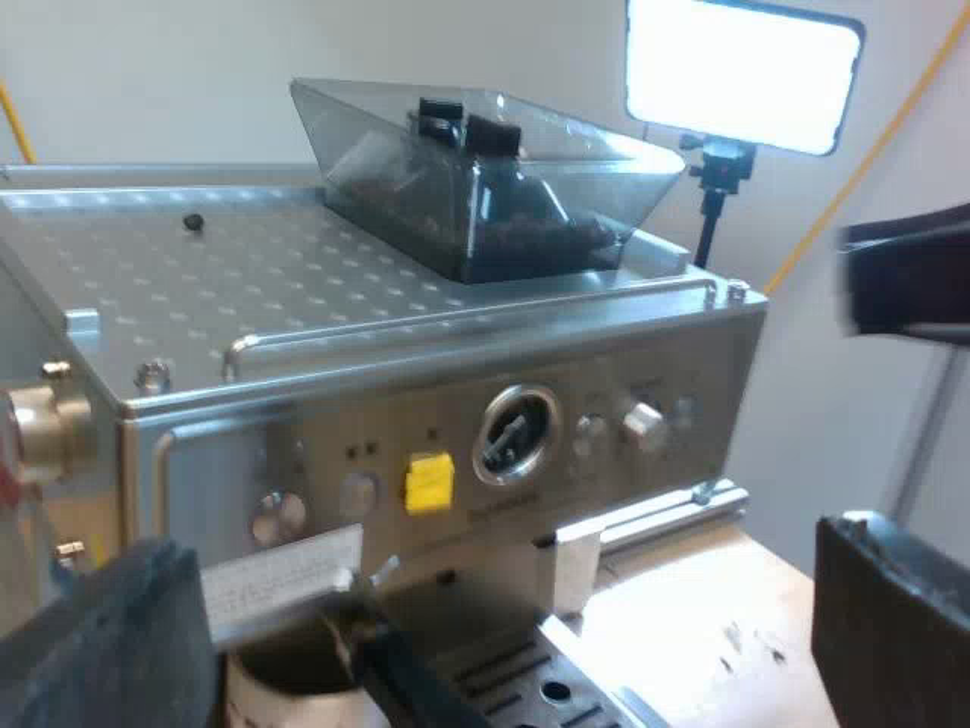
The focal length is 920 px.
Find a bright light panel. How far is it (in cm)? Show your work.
Position in the image: (743, 69)
Opposite edges: (627, 48), (850, 90)
Size in the image = sqrt((850 - 627)^2 + (90 - 48)^2) = 227 px
Physical size: about 25.9 cm
Distance from the camera = focal length * physical size / size in the image = 920 * 25.9 / 227 = 105.0 cm
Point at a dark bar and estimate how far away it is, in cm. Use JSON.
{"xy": [409, 683], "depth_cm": 35.1}
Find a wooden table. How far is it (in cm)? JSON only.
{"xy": [713, 607], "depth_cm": 75.2}
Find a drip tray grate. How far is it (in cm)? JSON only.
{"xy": [553, 683], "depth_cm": 56.3}
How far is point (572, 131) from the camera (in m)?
0.541
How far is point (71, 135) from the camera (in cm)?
90.7
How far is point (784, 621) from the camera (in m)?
0.753
